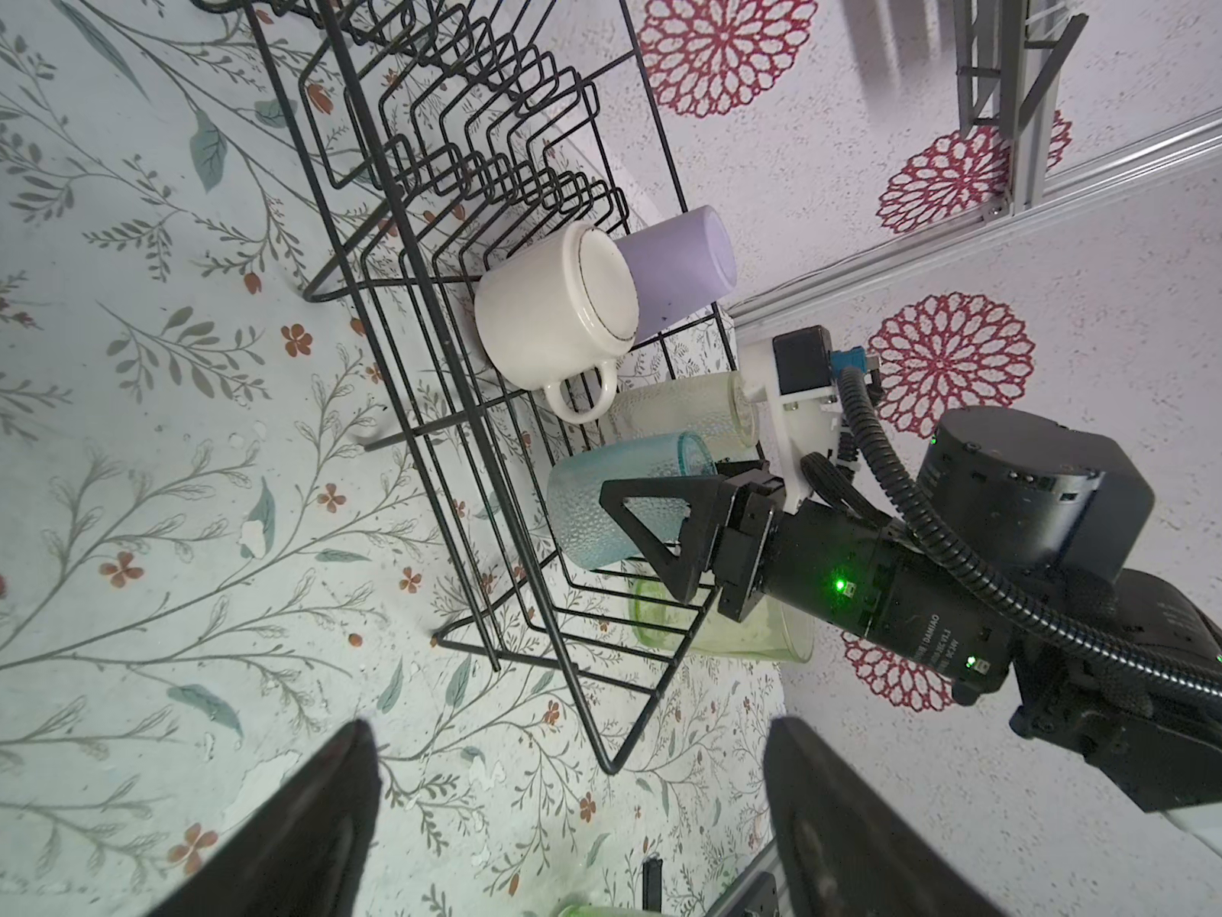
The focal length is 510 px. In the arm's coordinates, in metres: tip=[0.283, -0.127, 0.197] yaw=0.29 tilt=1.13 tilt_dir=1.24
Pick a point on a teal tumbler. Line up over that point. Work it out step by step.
Teal tumbler: pixel (594, 542)
Going straight down, the gripper lands at: (199, 706)
Error right in the image ≈ 0.190 m
Error up in the image ≈ 0.084 m
Image right, in the arm's axes = (cos(yaw), sin(yaw)) = (cos(0.29), sin(0.29)) = (0.958, 0.286)
Image up, in the arm's axes = (-sin(yaw), cos(yaw)) = (-0.286, 0.958)
Move = error right * image right + error up * image up = 0.190 * (0.958, 0.286) + 0.084 * (-0.286, 0.958) = (0.158, 0.135) m
Target = tip + move = (0.283, -0.127) + (0.158, 0.135) = (0.441, 0.008) m
Distance to move = sqrt(0.158^2 + 0.135^2) = 0.208 m
Lined up already (within 0.02 m)? 0.208 >= 0.02, so no
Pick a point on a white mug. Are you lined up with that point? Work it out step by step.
White mug: pixel (558, 297)
Going straight down, the gripper lands at: (199, 706)
Error right in the image ≈ 0.106 m
Error up in the image ≈ 0.202 m
Image right, in the arm's axes = (cos(yaw), sin(yaw)) = (cos(0.29), sin(0.29)) = (0.958, 0.286)
Image up, in the arm's axes = (-sin(yaw), cos(yaw)) = (-0.286, 0.958)
Move = error right * image right + error up * image up = 0.106 * (0.958, 0.286) + 0.202 * (-0.286, 0.958) = (0.044, 0.224) m
Target = tip + move = (0.283, -0.127) + (0.044, 0.224) = (0.327, 0.097) m
Distance to move = sqrt(0.044^2 + 0.224^2) = 0.228 m
Lined up (within 0.02 m)? 0.228 >= 0.02, so no
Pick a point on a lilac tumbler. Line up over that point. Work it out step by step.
Lilac tumbler: pixel (680, 256)
Going straight down, the gripper lands at: (199, 706)
Error right in the image ≈ 0.191 m
Error up in the image ≈ 0.266 m
Image right, in the arm's axes = (cos(yaw), sin(yaw)) = (cos(0.29), sin(0.29)) = (0.958, 0.286)
Image up, in the arm's axes = (-sin(yaw), cos(yaw)) = (-0.286, 0.958)
Move = error right * image right + error up * image up = 0.191 * (0.958, 0.286) + 0.266 * (-0.286, 0.958) = (0.107, 0.309) m
Target = tip + move = (0.283, -0.127) + (0.107, 0.309) = (0.390, 0.182) m
Distance to move = sqrt(0.107^2 + 0.309^2) = 0.327 m
Lined up already (within 0.02 m)? 0.327 >= 0.02, so no
